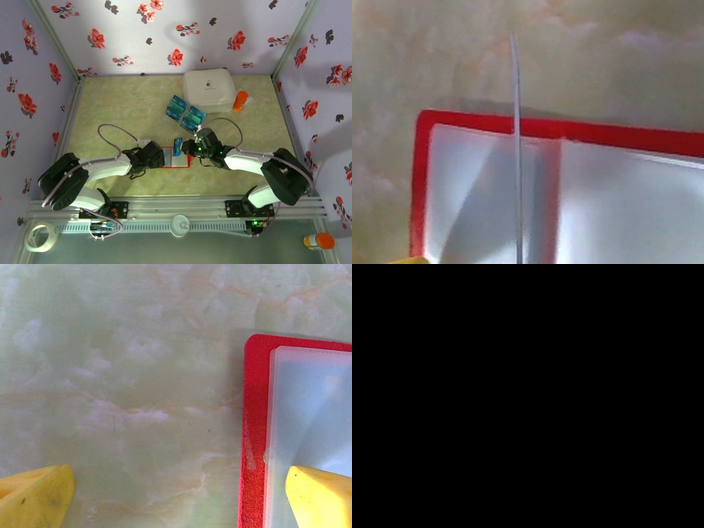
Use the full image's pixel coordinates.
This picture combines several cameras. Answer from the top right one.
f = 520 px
Q1. Camera-to-spot at <411, 247> range in cm? Number only.
A1. 23.6

Q2. Which would the camera see as farther away: the spot at <680, 200> or the spot at <412, 241>?
A2. spot at <412, 241>

Q3. Which lies at the greater depth: the spot at <561, 162> or the spot at <679, 127>?
A3. spot at <561, 162>

Q4. Could you estimate how far the spot at <460, 52> is from the camera in cm? Number only.
A4. 21.4

Q5. More than 36 centimetres between the camera and the spot at <541, 31>? True or false?
A5. False.

